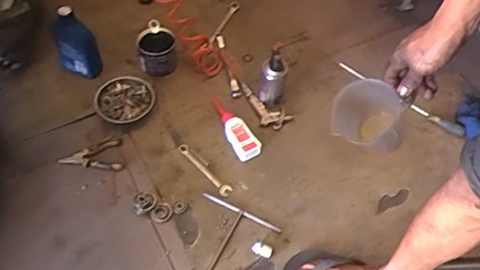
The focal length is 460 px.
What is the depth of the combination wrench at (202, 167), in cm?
117.4
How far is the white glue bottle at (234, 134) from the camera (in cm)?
122.7
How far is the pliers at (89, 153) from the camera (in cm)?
121.3
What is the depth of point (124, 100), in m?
1.295
